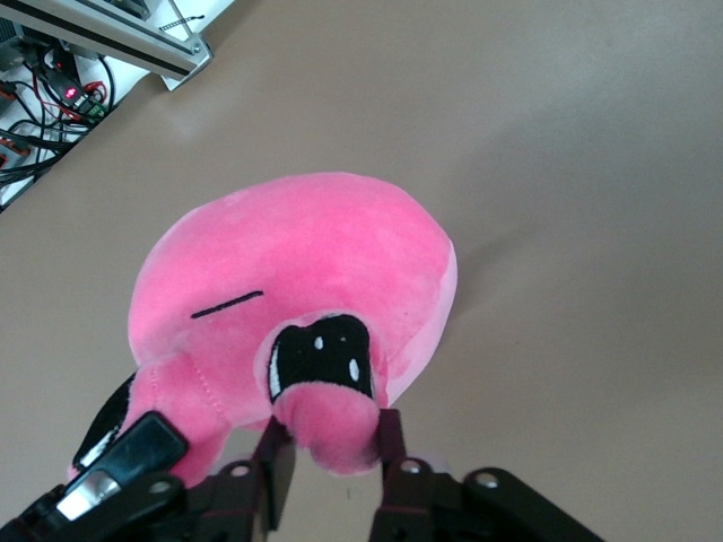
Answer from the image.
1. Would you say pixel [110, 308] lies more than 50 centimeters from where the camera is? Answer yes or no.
Yes
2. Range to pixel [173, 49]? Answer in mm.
Around 560 millimeters.
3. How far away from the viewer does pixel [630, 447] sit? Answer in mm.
I'd say 551 millimeters.
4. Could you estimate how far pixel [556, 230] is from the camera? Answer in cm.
Roughly 52.6 centimeters.
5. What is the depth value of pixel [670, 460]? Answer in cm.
About 54.2 centimeters from the camera.
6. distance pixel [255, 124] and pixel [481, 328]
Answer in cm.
They're about 41.1 centimeters apart.
